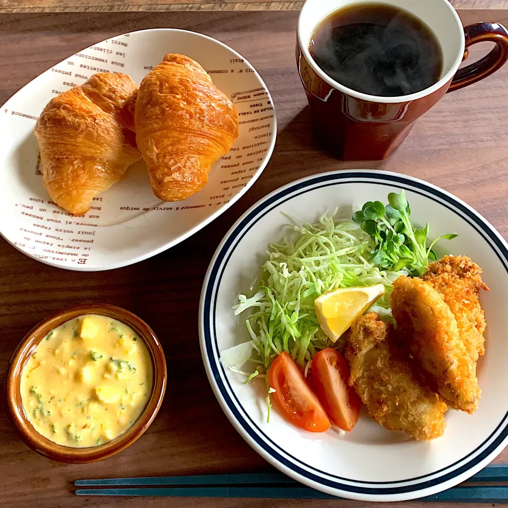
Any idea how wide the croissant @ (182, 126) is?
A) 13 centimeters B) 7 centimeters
B

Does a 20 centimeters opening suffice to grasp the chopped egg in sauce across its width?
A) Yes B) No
A

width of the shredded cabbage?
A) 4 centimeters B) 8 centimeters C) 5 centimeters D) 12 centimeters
B

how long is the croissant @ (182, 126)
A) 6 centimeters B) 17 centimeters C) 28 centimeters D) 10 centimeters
D

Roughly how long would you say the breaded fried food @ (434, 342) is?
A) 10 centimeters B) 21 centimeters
A

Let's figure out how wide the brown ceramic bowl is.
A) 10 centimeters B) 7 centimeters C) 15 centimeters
A

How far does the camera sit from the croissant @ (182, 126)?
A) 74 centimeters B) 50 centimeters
B

